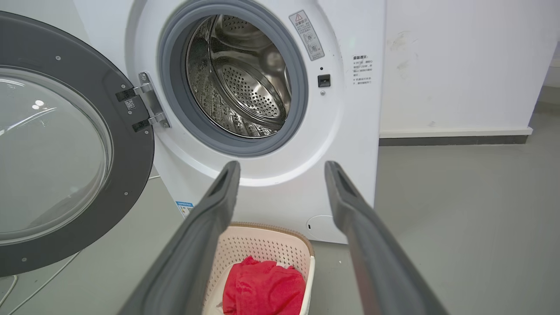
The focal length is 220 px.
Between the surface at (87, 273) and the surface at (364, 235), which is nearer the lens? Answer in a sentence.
Comparing the surface at (364, 235) and the surface at (87, 273), the smaller distance from the camera belongs to the surface at (364, 235).
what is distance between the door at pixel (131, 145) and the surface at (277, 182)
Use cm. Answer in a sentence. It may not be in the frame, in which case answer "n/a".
The 3D distance between the door at pixel (131, 145) and the surface at (277, 182) comes to 34.8 centimeters.
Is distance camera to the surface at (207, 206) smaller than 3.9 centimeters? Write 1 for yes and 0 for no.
0
